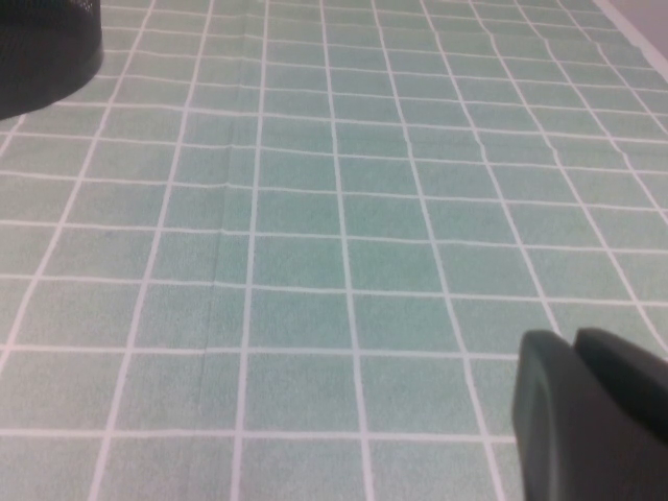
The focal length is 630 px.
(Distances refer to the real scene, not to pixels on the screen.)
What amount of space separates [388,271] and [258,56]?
27.8 cm

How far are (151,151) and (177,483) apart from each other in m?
0.240

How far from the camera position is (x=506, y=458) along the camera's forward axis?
268 millimetres

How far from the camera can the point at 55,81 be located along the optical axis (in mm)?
445

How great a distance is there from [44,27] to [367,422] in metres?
0.347

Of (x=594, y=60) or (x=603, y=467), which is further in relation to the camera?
(x=594, y=60)

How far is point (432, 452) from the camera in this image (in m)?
0.267

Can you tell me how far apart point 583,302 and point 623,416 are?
27.6cm

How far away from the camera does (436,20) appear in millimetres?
635

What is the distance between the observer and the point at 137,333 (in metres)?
0.301

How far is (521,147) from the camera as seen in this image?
1.521 feet

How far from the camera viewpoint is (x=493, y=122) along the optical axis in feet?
1.601

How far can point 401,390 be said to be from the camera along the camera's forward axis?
0.289 metres

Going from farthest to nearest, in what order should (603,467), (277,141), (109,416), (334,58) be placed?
(334,58) > (277,141) > (109,416) > (603,467)

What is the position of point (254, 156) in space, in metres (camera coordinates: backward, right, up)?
(-0.425, -0.052, 0.073)

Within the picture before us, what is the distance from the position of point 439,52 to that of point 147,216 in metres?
0.336

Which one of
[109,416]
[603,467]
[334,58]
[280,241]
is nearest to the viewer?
[603,467]

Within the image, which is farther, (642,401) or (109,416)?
(109,416)

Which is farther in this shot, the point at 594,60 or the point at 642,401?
the point at 594,60

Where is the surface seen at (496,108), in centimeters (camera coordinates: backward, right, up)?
(-50.8, 13.1, 12.5)

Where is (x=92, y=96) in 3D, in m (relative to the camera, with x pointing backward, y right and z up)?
(-0.464, -0.174, 0.122)

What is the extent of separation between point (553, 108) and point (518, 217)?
0.163m

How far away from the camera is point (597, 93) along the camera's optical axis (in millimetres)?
541
